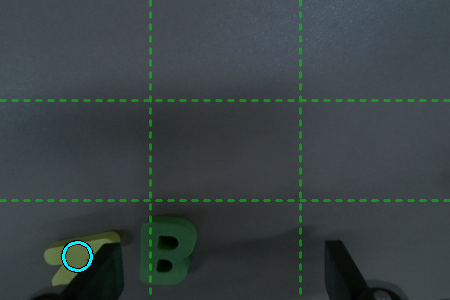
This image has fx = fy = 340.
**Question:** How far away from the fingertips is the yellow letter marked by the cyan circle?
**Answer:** 6.9 centimeters

